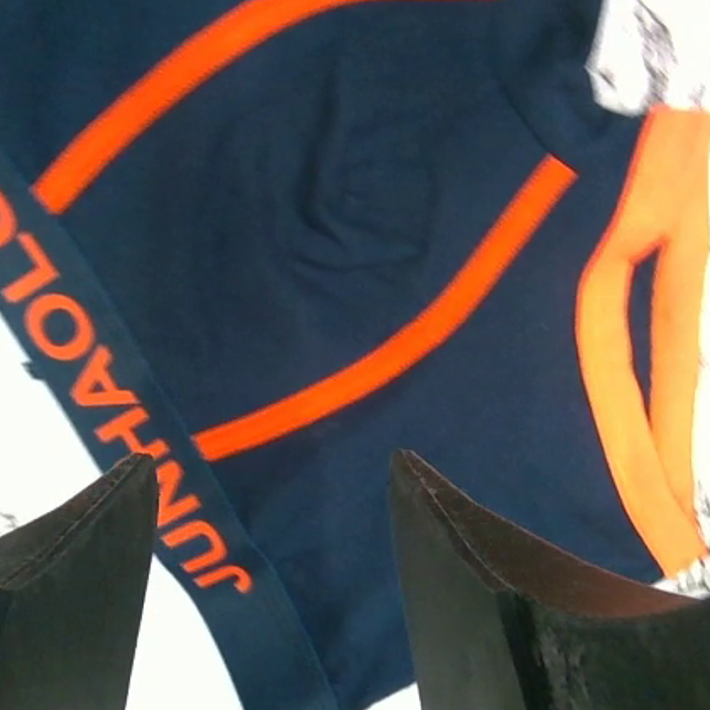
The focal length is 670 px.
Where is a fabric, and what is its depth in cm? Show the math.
Location: (338, 223)
Endpoints: (53, 389), (599, 5)
Span in pixels = sqrt((599 - 53)^2 + (389 - 5)^2) = 668 px
True span: about 21.9 cm
Depth = focal length * true span / span in pixels = 670 * 21.9 / 668 = 22.0 cm
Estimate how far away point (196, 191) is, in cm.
20.3
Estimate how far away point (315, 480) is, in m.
0.23
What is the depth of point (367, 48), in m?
0.20
